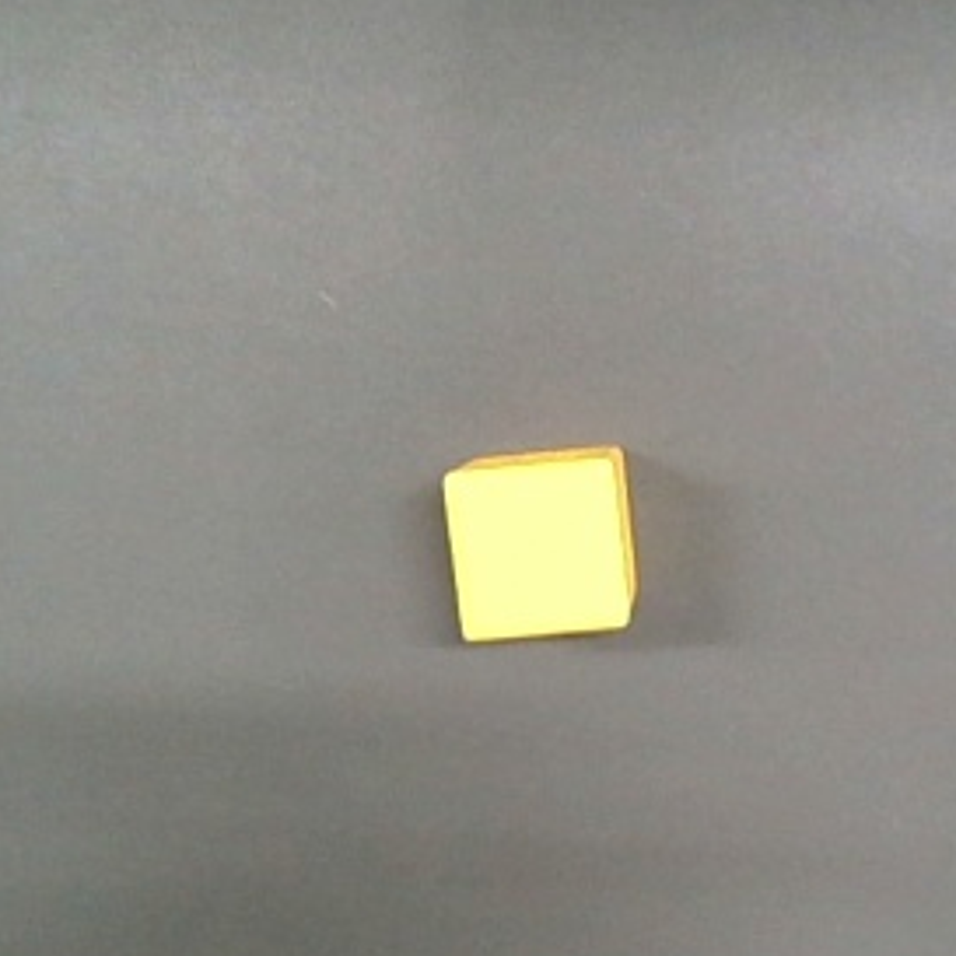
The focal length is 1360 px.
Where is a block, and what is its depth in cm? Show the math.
Position in the image: (537, 520)
Edge pixels: (533, 452), (549, 633)
Size in the image = sqrt((549 - 533)^2 + (633 - 452)^2) = 182 px
Physical size ≈ 5.4 cm
Depth = focal length * physical size / size in the image = 1360 * 5.4 / 182 = 40.4 cm
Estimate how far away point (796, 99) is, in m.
0.420
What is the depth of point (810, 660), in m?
0.452
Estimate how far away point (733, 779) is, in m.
0.460
